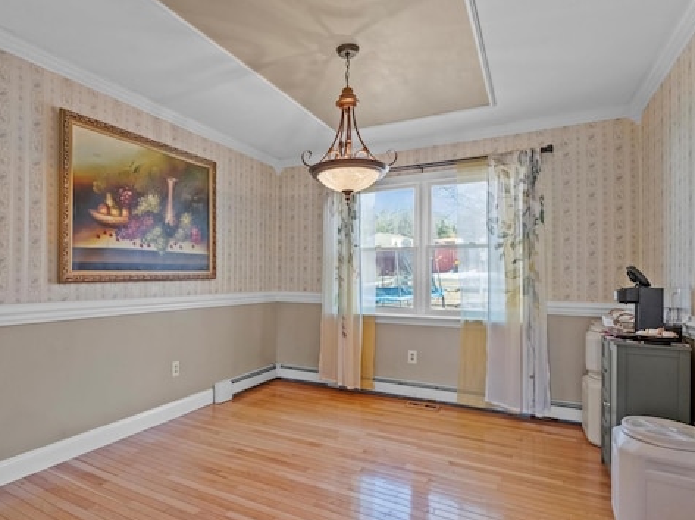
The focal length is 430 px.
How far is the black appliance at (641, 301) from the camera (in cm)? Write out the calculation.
Edges: (636, 267), (636, 331)
Physical size ≈ 36.7 cm
Apparent size = 331 - 267 = 64 px
Depth = focal length × physical size / apparent size = 430 × 36.7 / 64 = 246.6 cm
